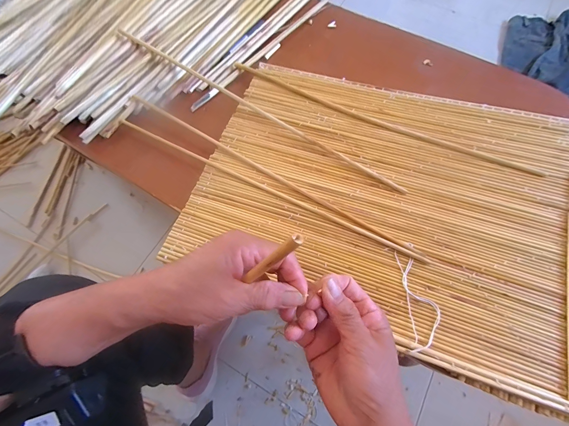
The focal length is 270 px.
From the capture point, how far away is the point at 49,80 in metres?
0.495

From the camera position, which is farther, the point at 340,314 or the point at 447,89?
the point at 447,89

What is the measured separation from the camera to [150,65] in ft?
1.688

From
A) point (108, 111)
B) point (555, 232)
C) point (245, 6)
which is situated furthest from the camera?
point (245, 6)

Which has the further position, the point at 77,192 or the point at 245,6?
the point at 77,192

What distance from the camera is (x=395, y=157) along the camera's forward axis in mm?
445

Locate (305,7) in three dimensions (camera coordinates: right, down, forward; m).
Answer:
(0.047, -0.458, 0.605)

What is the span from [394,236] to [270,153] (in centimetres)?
23.4

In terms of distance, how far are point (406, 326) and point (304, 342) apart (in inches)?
6.41

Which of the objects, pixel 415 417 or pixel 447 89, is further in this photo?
pixel 415 417

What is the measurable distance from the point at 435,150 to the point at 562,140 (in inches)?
7.79

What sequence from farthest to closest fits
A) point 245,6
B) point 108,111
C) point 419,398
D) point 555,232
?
1. point 419,398
2. point 245,6
3. point 108,111
4. point 555,232

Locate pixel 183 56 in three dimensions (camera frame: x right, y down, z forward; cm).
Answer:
(-19.8, -30.8, 53.2)

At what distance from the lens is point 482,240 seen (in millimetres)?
383

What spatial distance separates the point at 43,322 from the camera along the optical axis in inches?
7.94

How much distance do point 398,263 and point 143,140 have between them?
46.1 centimetres

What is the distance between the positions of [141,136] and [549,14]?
5.759 ft

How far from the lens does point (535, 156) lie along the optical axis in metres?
0.431

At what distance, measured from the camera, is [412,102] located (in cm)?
48.7

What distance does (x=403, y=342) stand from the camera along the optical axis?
32.9 centimetres

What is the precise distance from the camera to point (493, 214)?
39.6 centimetres

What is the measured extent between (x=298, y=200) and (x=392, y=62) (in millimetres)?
380

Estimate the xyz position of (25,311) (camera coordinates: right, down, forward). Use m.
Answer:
(-0.199, 0.076, 0.208)
